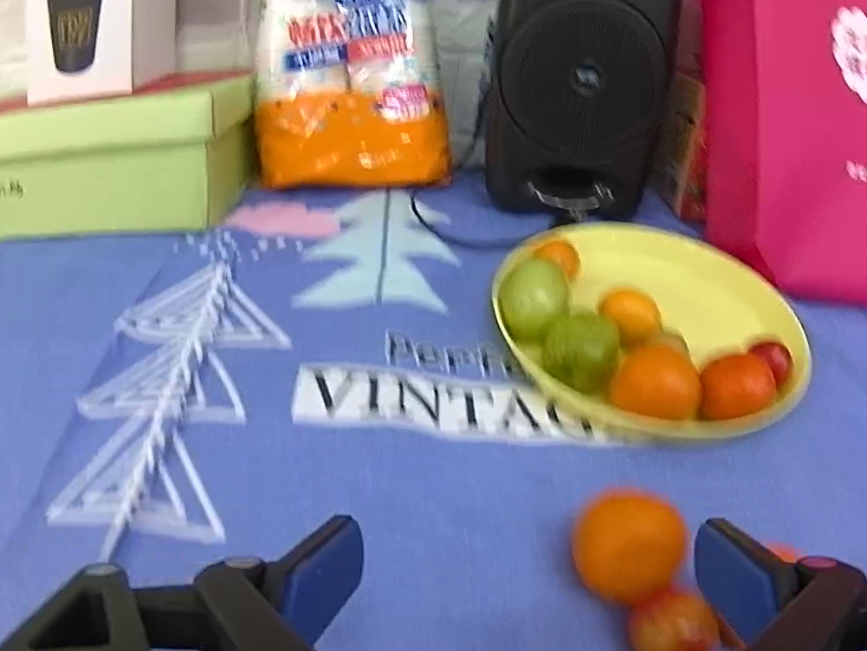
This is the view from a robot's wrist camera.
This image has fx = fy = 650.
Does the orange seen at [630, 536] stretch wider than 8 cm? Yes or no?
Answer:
no
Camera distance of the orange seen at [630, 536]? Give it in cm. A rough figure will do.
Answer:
22
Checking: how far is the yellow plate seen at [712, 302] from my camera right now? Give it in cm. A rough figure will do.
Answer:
41
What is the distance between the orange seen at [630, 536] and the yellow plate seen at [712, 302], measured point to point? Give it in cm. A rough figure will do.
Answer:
23
